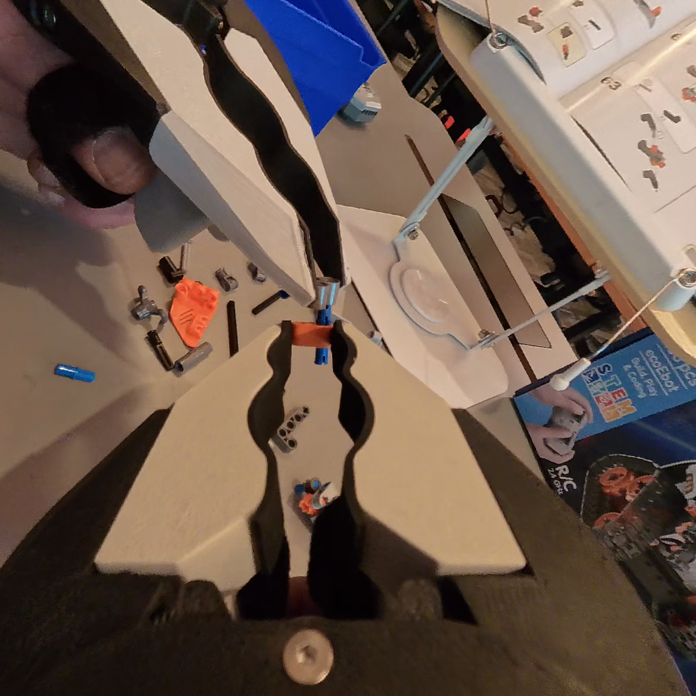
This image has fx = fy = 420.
Depth comparison of point (45, 557) and point (458, 462): the farther is point (458, 462).
Along the camera's viewing axis, point (405, 559) is 0.066m out.
Measured from the camera, the closer of point (65, 9) and point (654, 220) is point (65, 9).
